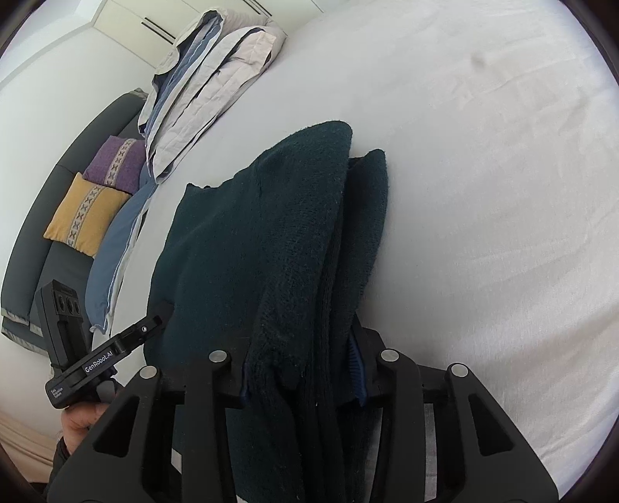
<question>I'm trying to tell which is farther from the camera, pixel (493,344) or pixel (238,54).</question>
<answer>Pixel (238,54).</answer>
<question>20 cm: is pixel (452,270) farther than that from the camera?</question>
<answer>No.</answer>
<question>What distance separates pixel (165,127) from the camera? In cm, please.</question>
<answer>84 cm.</answer>
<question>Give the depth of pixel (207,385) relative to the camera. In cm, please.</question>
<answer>6 cm.</answer>
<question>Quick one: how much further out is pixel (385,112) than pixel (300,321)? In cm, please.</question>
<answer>9 cm.</answer>
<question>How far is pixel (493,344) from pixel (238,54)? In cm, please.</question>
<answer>94 cm.</answer>
